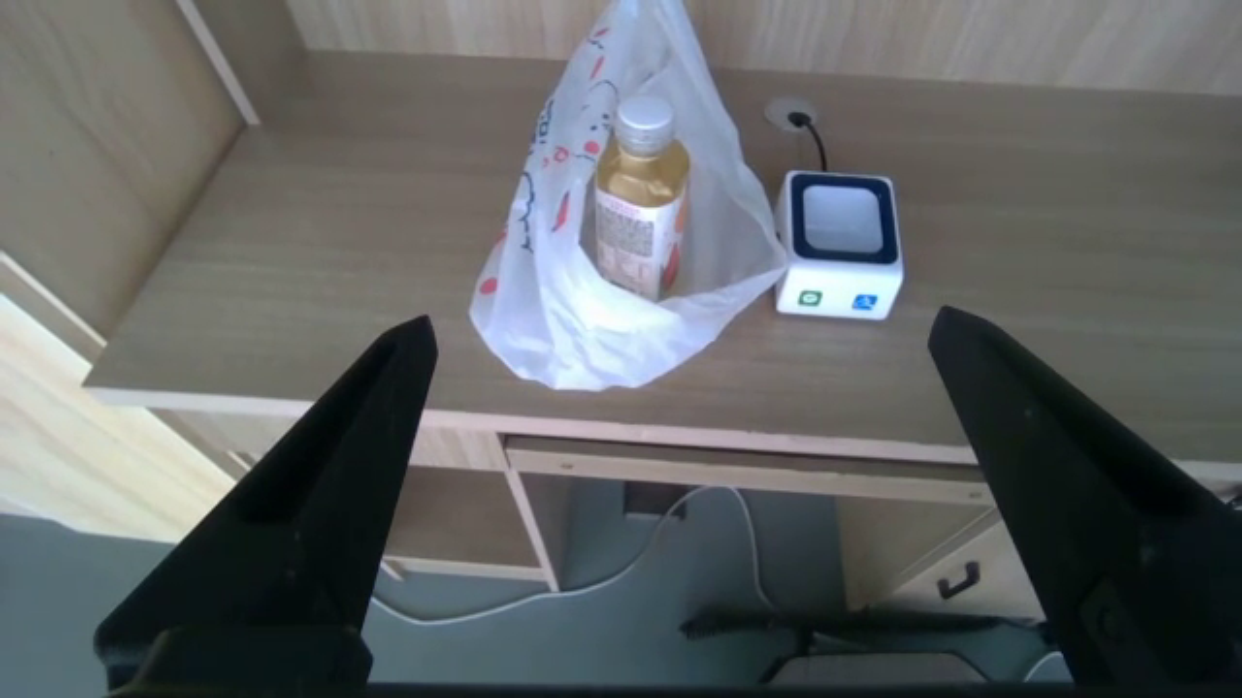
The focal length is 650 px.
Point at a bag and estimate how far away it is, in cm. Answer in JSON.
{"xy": [579, 336], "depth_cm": 44.4}
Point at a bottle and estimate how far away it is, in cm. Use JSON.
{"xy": [645, 163], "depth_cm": 42.9}
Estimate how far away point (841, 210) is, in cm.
53.0
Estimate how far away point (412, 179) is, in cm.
63.9
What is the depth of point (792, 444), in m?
0.489
